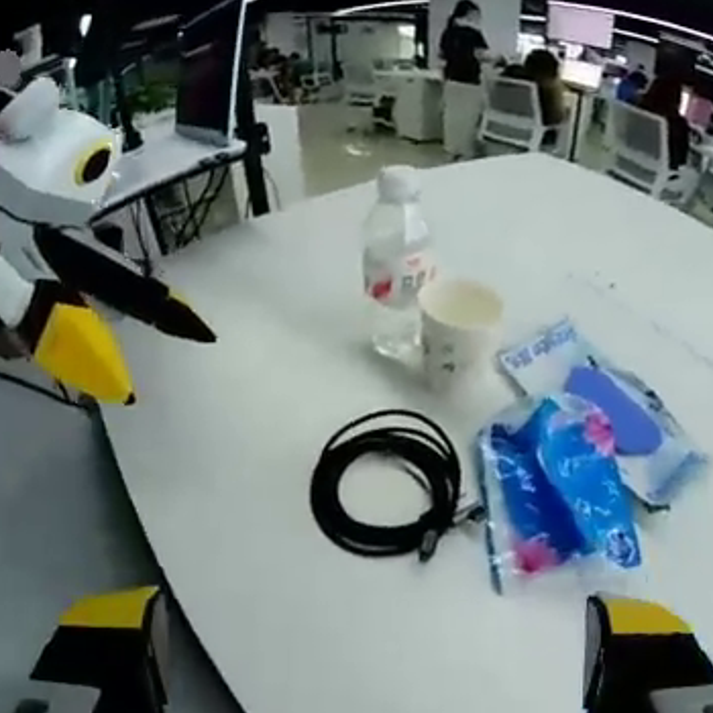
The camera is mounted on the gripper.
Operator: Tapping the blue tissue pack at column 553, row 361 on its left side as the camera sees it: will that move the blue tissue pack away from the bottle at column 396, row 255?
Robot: yes
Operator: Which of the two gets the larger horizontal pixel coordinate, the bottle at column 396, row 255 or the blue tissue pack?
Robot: the blue tissue pack
